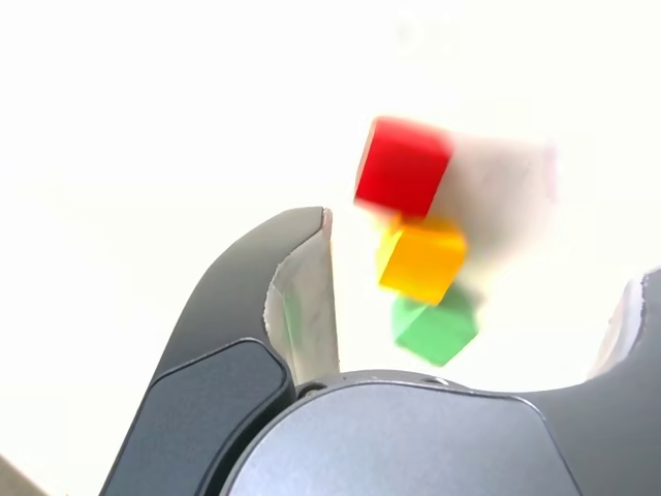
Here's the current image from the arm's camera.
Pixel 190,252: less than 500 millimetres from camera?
Yep
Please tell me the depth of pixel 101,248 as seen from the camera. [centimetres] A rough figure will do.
Looking through the camera, pixel 101,248 is about 29 centimetres away.
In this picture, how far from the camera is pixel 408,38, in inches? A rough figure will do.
The distance from the camera to pixel 408,38 is 8 inches.
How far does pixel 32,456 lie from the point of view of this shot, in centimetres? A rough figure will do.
The depth of pixel 32,456 is 45 centimetres.
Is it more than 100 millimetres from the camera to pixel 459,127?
Yep
